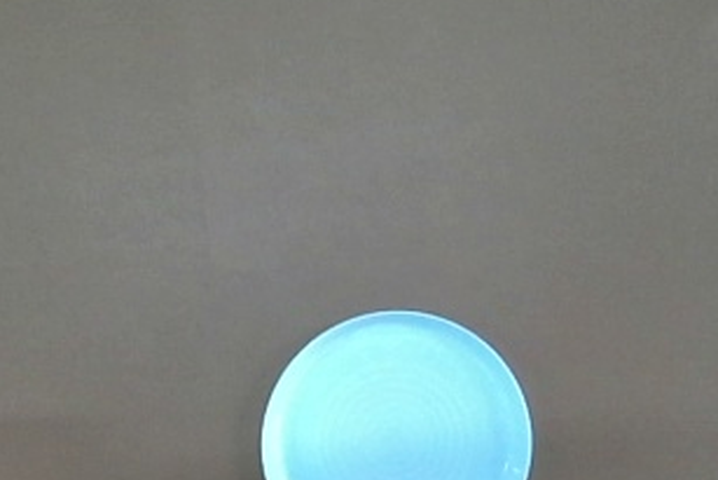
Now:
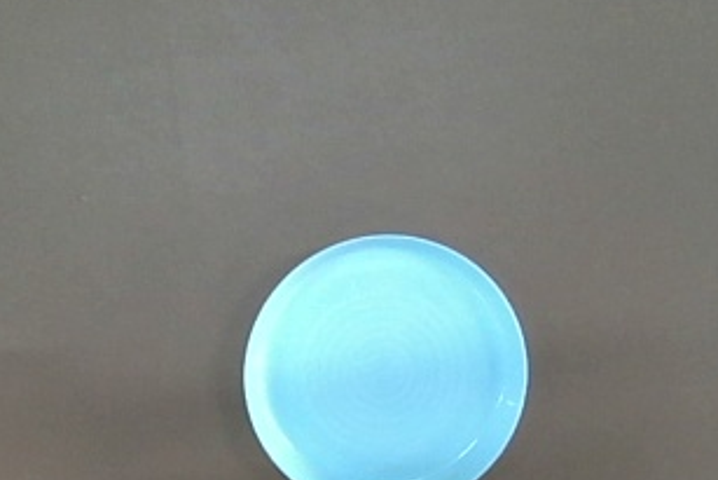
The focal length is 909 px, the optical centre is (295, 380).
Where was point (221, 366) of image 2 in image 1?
[240, 433]
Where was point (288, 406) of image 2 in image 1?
[304, 472]
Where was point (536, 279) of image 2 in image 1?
[539, 354]
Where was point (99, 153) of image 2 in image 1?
[130, 232]
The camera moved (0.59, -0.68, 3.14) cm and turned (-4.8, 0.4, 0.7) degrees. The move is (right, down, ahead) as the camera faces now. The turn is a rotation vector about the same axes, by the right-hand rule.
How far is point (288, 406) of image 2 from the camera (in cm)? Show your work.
Match in image 1: (304, 472)
Lens distortion: small
With the camera's turn undone = (304, 472) rotated by (4.8, -0.4, -0.7) degrees = (298, 395)
Disparity in y = 395 − 406 = -11 px
Pixels from centre = 395 − 380 = 15 px
Depth = (focal length × move down − pixels from centre × move ahead) / disparity = (909 × (-0.68) − 15 × 3.14) / (-11) = (-618.12 − 47.1) / (-11) = -665.22 / (-11) = 60.5 cm
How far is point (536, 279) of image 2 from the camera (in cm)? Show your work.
Match in image 1: (539, 354)
Lens distortion: small
With the camera's turn undone = (539, 354) rotated by (4.8, -0.4, -0.7) degrees = (533, 275)
Disparity in y = 275 − 279 = -4 px, too small to triangulate
Depth ≈ 59.1 cm
